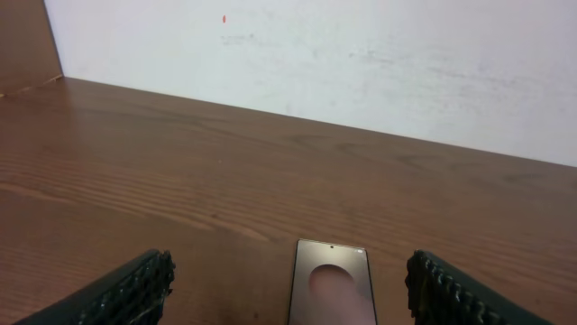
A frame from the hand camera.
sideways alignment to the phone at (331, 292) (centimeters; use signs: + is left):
-3.8
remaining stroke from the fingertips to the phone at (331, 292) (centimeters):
12.1
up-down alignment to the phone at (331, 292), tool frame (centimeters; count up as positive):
-15.8
